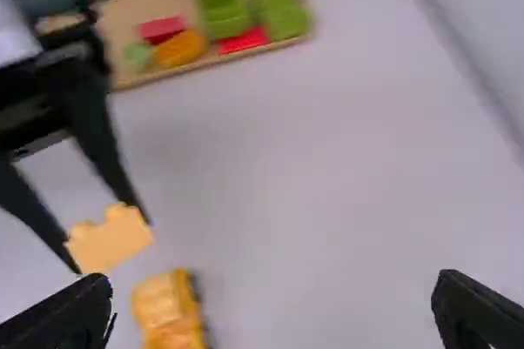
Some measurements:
To slip past the small yellow block at pixel column 99, row 246 without contact, should the gripper travel along the left or right part of the frame? Right
If a portrait-mode effect kept the foreground crisp and blurred the background, which of the small yellow block at pixel column 99, row 246 or the curved yellow plastic block at pixel column 188, row 44 would end up sharper? The small yellow block
Suppose the small yellow block at pixel column 99, row 246 is slid to the right in the camera's view while the gripper stays still. Relative to the gripper, is the small yellow block at pixel column 99, row 246 moving away from it or toward it? Toward it
If a photographer sorted just the curved yellow plastic block at pixel column 188, row 44 and the small yellow block at pixel column 99, row 246 into near and far layers, would the small yellow block at pixel column 99, row 246 go in the background or the foreground? The foreground
